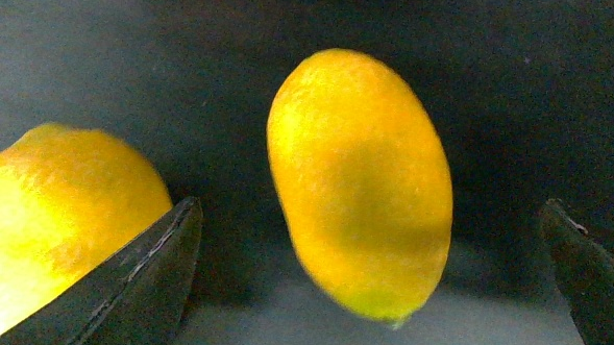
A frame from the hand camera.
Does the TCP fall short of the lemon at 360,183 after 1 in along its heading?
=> no
